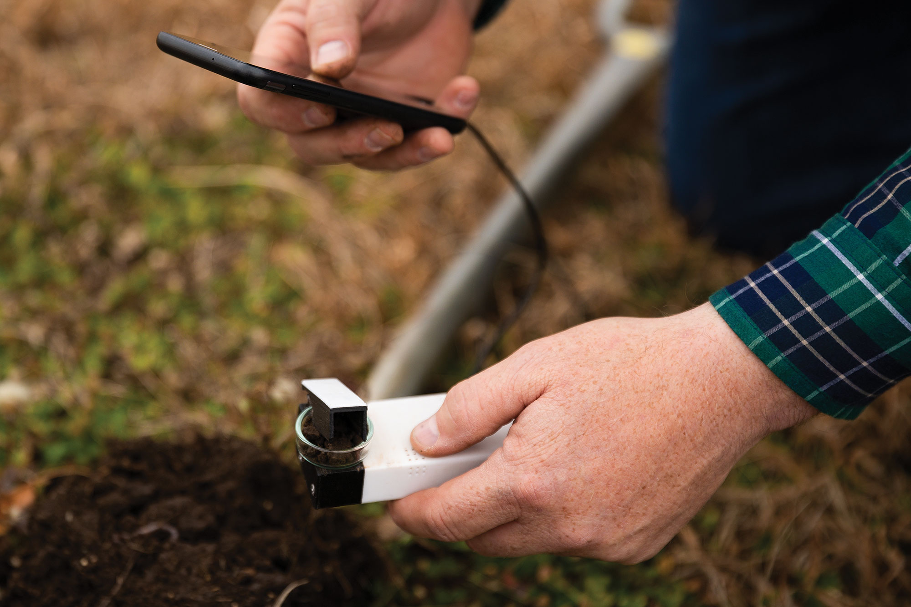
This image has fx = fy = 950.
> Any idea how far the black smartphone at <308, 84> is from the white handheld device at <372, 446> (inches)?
6.3 inches
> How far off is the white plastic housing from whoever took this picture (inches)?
16.2 inches
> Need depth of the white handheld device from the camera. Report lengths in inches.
16.2 inches
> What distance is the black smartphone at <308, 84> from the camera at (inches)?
16.1 inches
